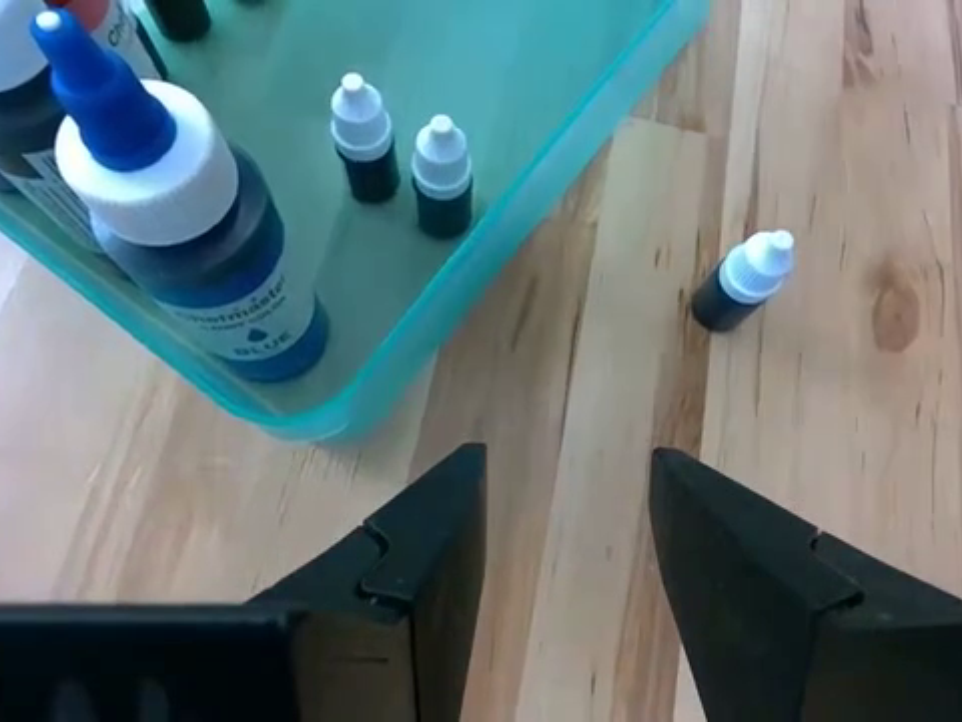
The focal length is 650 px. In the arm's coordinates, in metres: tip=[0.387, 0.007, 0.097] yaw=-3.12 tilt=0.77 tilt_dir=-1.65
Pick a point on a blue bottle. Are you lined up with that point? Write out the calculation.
Blue bottle: at (171, 189)
Where the gripper would land if lowered vertically: (529, 556)
Gap right in the image ≈ -0.075 m
Gap up in the image ≈ 0.052 m
Image right, in the arm's axes = (cos(yaw), sin(yaw)) = (cos(-3.12), sin(-3.12)) = (-1.000, -0.022)
Image up, in the arm's axes = (-sin(yaw), cos(yaw)) = (0.022, -1.000)
Move = gap right × image right + gap up × image up = -0.075 × (-1.000, -0.022) + 0.052 × (0.022, -1.000) = (0.076, -0.050) m
New position = tip + move = (0.387, 0.007) + (0.076, -0.050) = (0.463, -0.043) m
Distance to move = √(0.076² + (-0.050)²) = 0.091 m
Lined up (within 0.02 m)? 0.091 ≥ 0.02, so no
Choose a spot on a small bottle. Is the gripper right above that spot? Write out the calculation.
Small bottle: at (746, 279)
Where the gripper would land if lowered vertically: (529, 556)
Gap right in the image ≈ 0.062 m
Gap up in the image ≈ 0.075 m
Image right, in the arm's axes = (cos(yaw), sin(yaw)) = (cos(-3.12), sin(-3.12)) = (-1.000, -0.022)
Image up, in the arm's axes = (-sin(yaw), cos(yaw)) = (0.022, -1.000)
Move = gap right × image right + gap up × image up = 0.062 × (-1.000, -0.022) + 0.075 × (0.022, -1.000) = (-0.060, -0.076) m
New position = tip + move = (0.387, 0.007) + (-0.060, -0.076) = (0.327, -0.069) m
Distance to move = √((-0.060)² + (-0.076)²) = 0.097 m
Lined up (within 0.02 m)? 0.097 ≥ 0.02, so no
